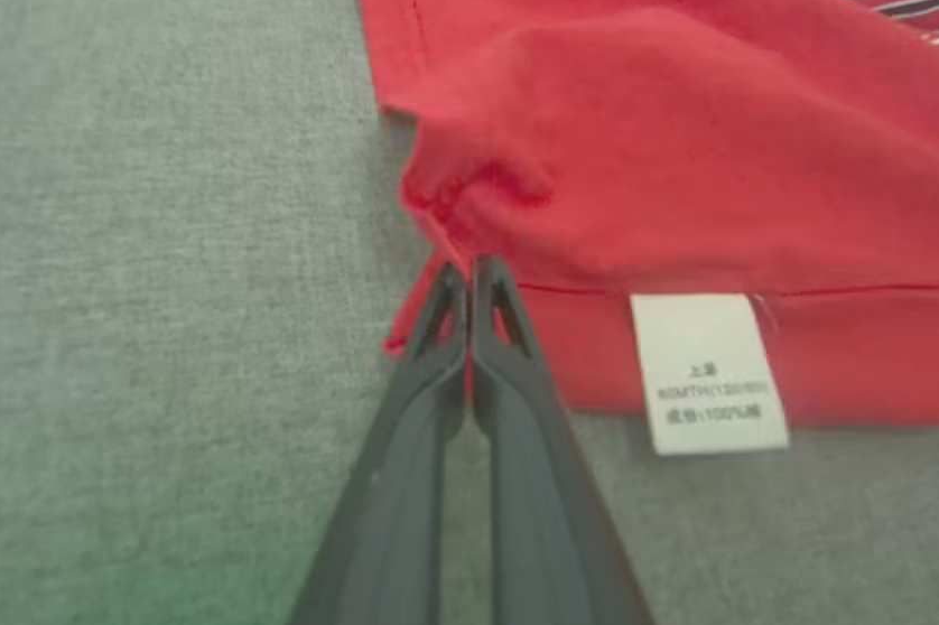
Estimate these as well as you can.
The garment is at a depth of 140 millimetres.
The grey cushion has a depth from the camera of 104 millimetres.
A gripper closing on the white care label needs an opening of about 26 millimetres.
The white care label lies at roughly 106 millimetres from the camera.
